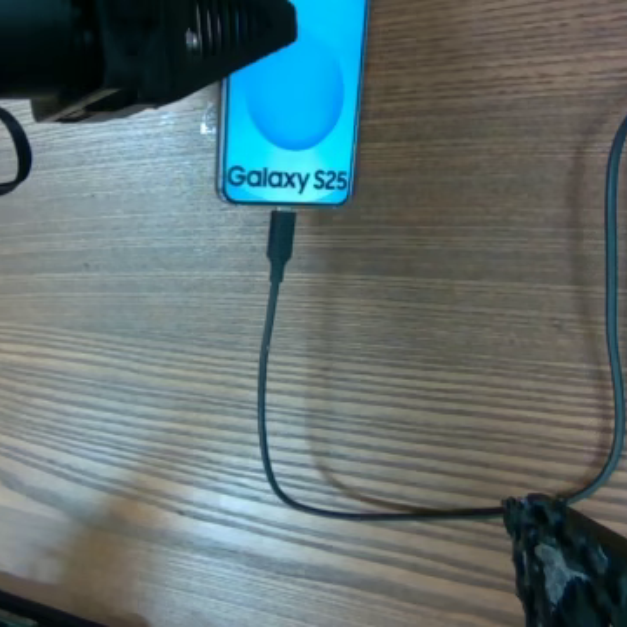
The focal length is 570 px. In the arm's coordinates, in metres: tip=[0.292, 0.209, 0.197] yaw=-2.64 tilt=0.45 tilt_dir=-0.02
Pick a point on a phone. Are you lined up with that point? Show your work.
Phone: pixel (293, 94)
Where the gripper would land: (407, 301)
Offset right in the image ≈ -0.051 m
Offset up in the image ≈ 0.095 m
Image right, in the arm's axes = (cos(yaw), sin(yaw)) = (cos(-2.64), sin(-2.64)) = (-0.877, -0.481)
Image up, in the arm's axes = (-sin(yaw), cos(yaw)) = (0.481, -0.877)
Move = offset right × image right + offset up × image up = -0.051 × (-0.877, -0.481) + 0.095 × (0.481, -0.877) = (0.090, -0.059) m
Goal = tip + move = (0.292, 0.209) + (0.090, -0.059) = (0.382, 0.150) m
Length of the move = √(0.090² + (-0.059)²) = 0.108 m
Lined up (within 0.02 m)? 0.108 ≥ 0.02, so no
